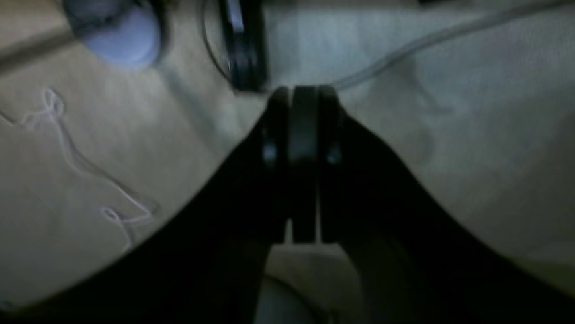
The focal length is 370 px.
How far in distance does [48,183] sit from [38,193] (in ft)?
0.061

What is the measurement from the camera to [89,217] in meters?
0.335

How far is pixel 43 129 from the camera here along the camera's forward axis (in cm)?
29.2

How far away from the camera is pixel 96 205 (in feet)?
1.063

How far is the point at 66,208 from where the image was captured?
33.5 centimetres

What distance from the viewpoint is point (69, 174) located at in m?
0.310

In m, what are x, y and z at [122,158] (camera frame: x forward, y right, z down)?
(0.288, -0.119, -0.004)

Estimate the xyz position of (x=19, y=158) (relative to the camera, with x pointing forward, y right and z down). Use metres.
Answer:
(0.315, -0.207, -0.004)

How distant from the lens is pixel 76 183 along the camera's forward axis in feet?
1.024

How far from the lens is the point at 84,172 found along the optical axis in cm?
30.4

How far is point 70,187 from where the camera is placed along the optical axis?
0.319 metres

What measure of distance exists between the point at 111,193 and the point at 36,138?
0.216 ft

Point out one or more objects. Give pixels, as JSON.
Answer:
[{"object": "white string", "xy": [78, 164]}]
